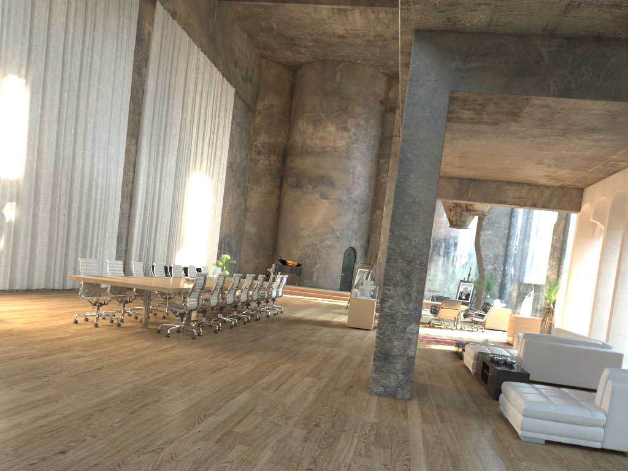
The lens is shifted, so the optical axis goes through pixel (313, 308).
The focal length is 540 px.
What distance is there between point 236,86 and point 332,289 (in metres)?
10.5

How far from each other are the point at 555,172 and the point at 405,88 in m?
5.40

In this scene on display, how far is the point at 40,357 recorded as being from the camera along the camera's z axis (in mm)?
5769

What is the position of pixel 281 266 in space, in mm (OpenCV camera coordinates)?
(-1575, -2012, 25874)

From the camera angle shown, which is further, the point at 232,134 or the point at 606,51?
the point at 232,134

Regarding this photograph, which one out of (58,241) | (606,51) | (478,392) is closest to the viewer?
(606,51)

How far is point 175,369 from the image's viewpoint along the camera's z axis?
5.94 m

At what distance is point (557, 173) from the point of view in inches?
443

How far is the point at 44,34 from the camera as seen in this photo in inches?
455

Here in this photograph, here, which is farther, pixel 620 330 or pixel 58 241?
pixel 58 241

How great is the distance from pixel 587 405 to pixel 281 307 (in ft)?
34.8

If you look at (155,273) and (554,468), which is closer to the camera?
(554,468)

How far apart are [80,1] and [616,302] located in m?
13.4

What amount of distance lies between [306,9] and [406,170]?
19155mm

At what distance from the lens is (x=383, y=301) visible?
5.78 metres

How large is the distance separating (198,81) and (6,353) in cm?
1646

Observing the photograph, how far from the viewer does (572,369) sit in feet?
25.3

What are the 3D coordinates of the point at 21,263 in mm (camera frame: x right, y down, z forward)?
(-6398, -983, 11776)

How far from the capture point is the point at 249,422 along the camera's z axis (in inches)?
169

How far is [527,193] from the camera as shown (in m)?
12.7

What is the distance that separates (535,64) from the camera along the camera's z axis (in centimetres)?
541

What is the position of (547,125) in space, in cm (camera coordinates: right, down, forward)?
(274, -214, 630)

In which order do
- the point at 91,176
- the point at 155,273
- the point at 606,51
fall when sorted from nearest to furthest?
the point at 606,51 < the point at 155,273 < the point at 91,176
